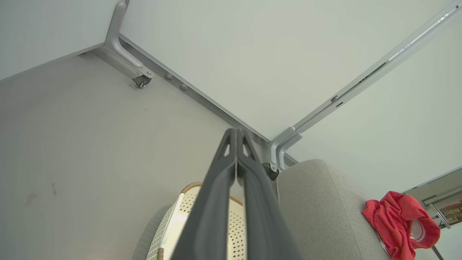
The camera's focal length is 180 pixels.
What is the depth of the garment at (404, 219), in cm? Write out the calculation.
Real span ≈ 13.6 cm
Edge pixels: (379, 237), (422, 208)
Span in pixels = √((422 - 379)² + (237 - 208)²) = 52 px
Depth = focal length · real span / span in pixels = 180 · 13.6 / 52 = 47.1 cm
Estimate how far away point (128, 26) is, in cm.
73.1
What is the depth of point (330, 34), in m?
0.69
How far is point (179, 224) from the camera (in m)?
0.49
